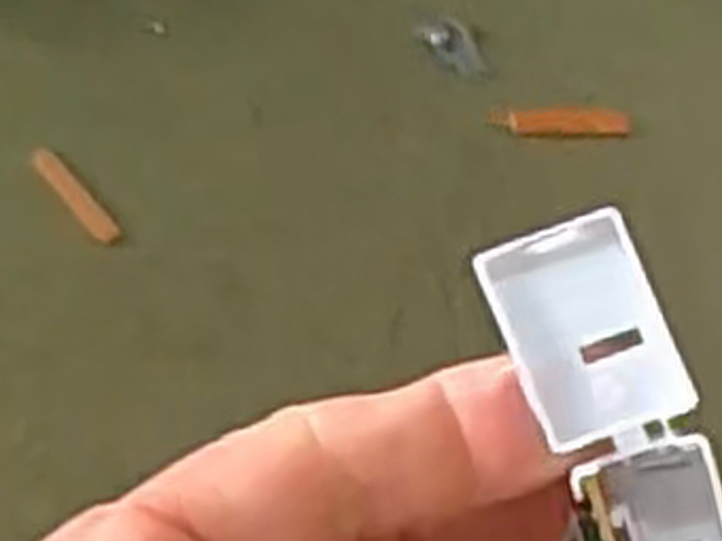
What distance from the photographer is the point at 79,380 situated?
0.276 meters

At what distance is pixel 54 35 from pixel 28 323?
0.184ft

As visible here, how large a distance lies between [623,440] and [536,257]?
0.025 meters

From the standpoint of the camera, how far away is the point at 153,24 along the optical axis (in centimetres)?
29.9

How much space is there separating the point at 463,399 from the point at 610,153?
98 millimetres

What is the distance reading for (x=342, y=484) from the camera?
0.687 ft

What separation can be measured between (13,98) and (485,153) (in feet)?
0.283

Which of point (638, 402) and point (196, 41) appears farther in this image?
point (196, 41)

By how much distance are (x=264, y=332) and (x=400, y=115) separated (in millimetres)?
49

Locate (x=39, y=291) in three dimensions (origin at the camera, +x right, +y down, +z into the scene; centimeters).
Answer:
(-5.6, 0.4, 28.0)

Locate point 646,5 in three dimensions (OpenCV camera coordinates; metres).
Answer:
(0.053, -0.050, 0.308)

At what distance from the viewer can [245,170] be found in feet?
0.956

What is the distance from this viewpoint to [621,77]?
30.3cm

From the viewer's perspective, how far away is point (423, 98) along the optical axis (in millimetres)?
300

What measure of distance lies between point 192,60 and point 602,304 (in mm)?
116

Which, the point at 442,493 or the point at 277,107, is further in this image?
the point at 277,107

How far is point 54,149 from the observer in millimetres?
288

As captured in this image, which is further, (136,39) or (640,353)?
(136,39)

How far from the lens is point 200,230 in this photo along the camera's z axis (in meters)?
0.287

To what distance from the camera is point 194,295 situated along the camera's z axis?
0.929 ft

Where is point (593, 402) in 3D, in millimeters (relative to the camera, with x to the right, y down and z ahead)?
(29, 16, 210)
